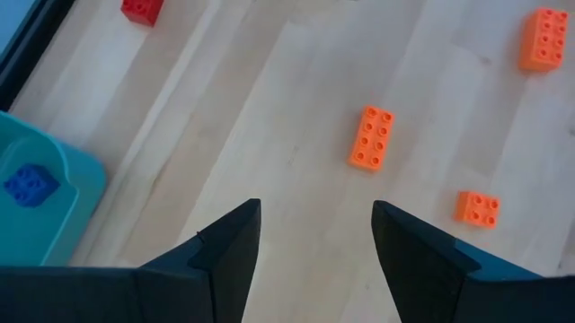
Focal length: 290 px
Which way would a fan aimed from the orange block @ (374, 131) at the orange brick @ (478, 205) push the air, left or right as seen by the camera?
right
If the orange brick @ (478, 205) is the target, which direction of camera turn would correct the aim, left or right?
right
After swapping the orange block @ (374, 131) with the blue brick @ (30, 185), is the blue brick @ (30, 185) on the right or left side of the orange block @ (374, 131), as seen by the camera?
right
Starting from the centre of the picture, which direction leads away from the teal bin @ (42, 229), right or left?
right
If a printer prints this photo starting from its top edge, which of the orange brick @ (478, 205) or the orange block @ (374, 131) gets printed first?
the orange block
